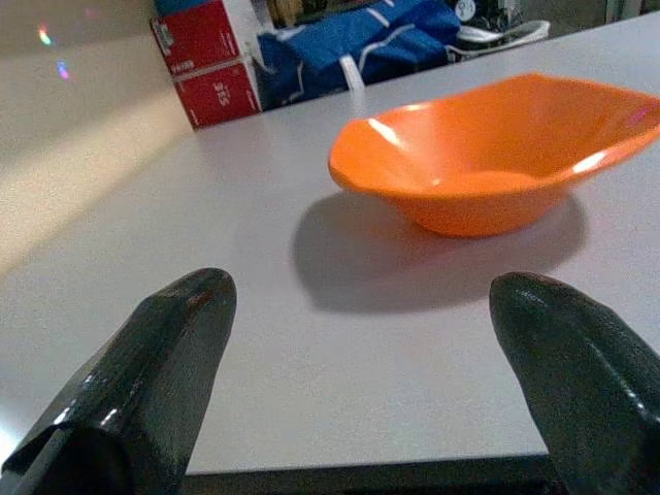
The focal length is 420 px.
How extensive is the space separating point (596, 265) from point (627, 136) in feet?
0.25

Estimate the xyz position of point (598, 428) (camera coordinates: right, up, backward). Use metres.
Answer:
(0.042, -0.029, -0.065)

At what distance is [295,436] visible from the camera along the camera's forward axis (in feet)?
0.56

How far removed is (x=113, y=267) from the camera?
0.37 metres

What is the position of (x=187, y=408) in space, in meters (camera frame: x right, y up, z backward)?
(-0.026, -0.028, -0.073)

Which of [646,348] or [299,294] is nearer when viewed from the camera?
[646,348]

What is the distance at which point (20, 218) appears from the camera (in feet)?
1.52

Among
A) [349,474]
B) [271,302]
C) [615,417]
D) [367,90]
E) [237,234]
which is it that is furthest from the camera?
[367,90]

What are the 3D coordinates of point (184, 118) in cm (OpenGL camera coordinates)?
(-30.1, 26.0, -83.8)

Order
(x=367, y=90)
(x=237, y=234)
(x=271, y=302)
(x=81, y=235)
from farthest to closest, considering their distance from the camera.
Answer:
1. (x=367, y=90)
2. (x=81, y=235)
3. (x=237, y=234)
4. (x=271, y=302)

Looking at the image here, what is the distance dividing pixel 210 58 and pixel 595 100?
726 mm

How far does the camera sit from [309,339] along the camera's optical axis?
0.717 feet

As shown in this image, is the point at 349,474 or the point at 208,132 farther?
the point at 208,132

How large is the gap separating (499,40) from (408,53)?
7.19 inches

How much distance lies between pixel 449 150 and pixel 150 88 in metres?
0.64

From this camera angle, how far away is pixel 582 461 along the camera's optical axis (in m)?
0.07

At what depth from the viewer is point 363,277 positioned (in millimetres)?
253

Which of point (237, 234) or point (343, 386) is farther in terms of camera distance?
point (237, 234)

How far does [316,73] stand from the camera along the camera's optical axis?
0.76 m

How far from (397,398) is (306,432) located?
1.58 inches

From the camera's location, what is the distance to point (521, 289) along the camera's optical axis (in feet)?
0.29

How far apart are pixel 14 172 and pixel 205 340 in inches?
20.60

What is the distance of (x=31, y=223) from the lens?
0.48 m
